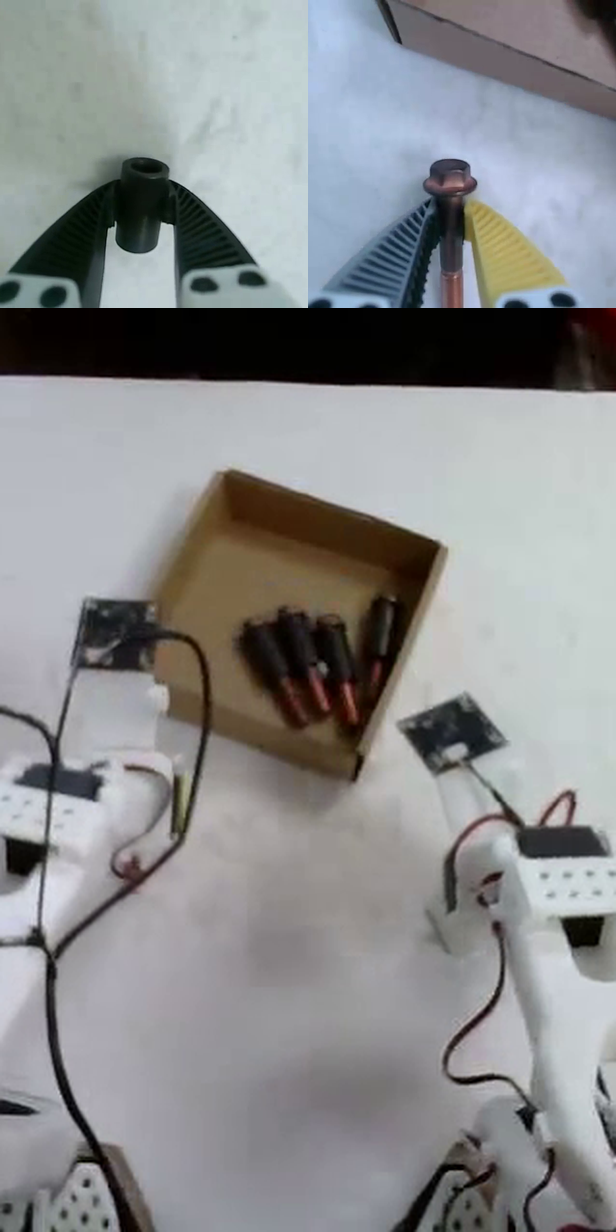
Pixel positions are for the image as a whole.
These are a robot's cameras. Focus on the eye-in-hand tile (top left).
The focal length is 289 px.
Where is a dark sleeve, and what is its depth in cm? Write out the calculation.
Position in the image: (144, 209)
Endpoints: (137, 253), (146, 158)
Size in the image = √((146 - 137)² + (253 - 158)²) = 95 px
Actual size ≈ 4.2 cm
Depth = focal length · actual size / size in the image = 289 · 4.2 / 95 = 12.8 cm
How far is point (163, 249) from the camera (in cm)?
15.9
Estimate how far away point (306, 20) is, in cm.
11.6
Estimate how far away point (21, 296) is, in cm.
7.3
